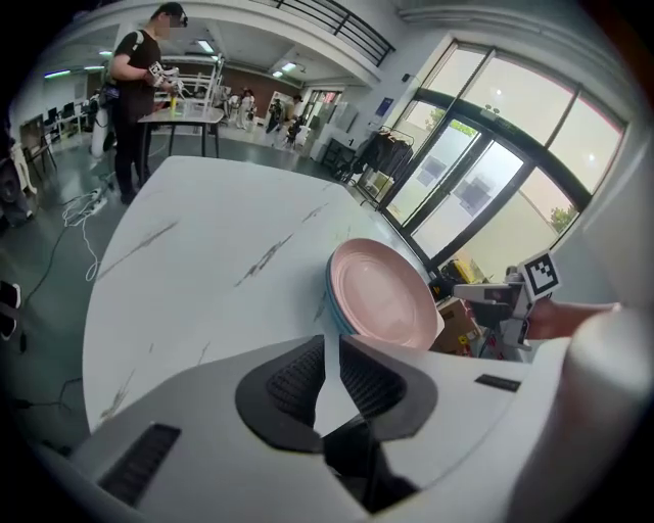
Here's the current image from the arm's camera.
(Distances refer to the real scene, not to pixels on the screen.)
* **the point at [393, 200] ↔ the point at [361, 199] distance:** 0.69 m
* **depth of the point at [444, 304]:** 1.56 m
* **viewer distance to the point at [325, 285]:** 0.28 m
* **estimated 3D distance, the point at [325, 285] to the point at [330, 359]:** 0.13 m
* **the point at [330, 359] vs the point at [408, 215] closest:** the point at [330, 359]
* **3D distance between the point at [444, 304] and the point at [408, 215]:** 1.83 m
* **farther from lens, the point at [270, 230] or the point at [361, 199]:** the point at [361, 199]
